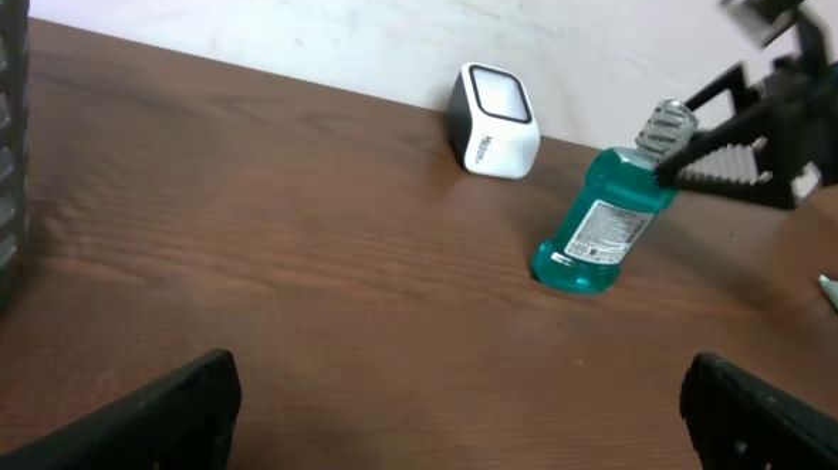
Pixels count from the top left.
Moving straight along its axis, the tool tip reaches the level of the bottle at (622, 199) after 24.1 cm.
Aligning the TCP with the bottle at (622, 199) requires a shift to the right.
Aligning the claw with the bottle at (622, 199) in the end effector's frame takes 12.2 cm to the right and 6.7 cm down.
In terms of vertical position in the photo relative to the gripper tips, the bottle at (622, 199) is further up.
